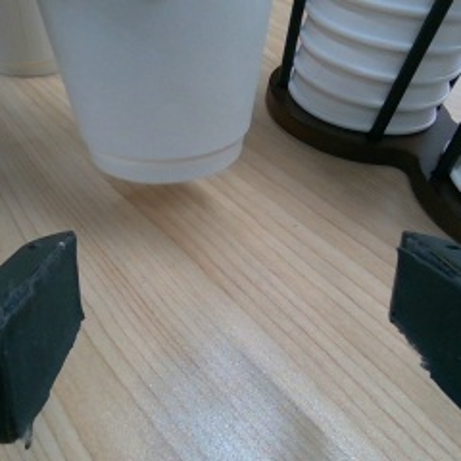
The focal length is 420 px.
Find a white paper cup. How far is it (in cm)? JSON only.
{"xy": [158, 77], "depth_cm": 12.4}
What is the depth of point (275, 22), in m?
0.358
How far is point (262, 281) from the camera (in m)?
0.160
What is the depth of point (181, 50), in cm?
11.9
